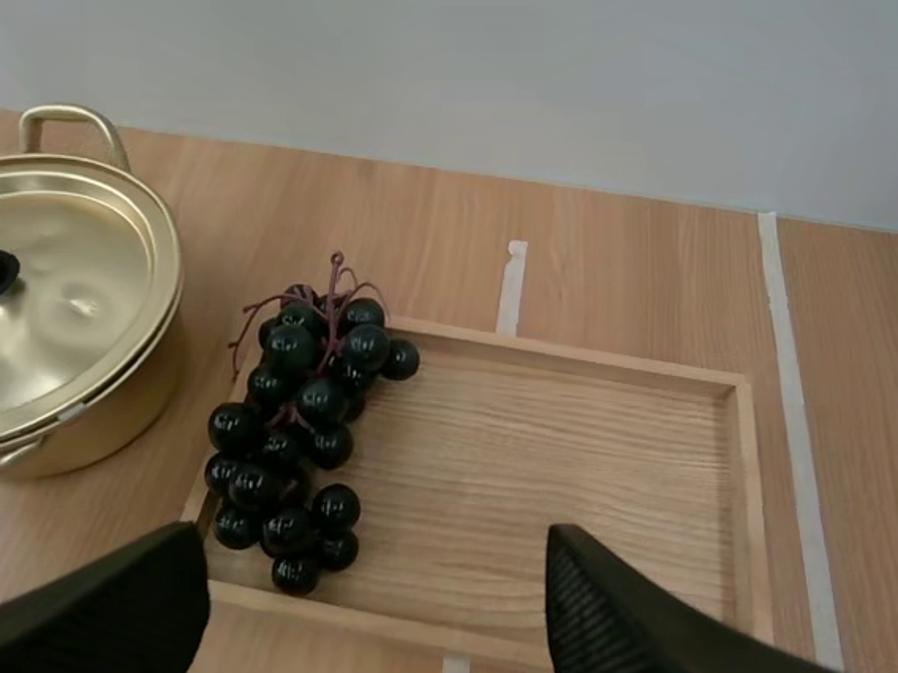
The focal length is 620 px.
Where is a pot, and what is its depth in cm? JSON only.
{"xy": [59, 343], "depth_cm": 26.2}
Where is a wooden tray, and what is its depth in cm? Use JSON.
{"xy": [513, 438], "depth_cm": 31.5}
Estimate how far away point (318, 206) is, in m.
0.405
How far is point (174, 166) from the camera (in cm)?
42.2
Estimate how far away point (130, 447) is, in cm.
31.5
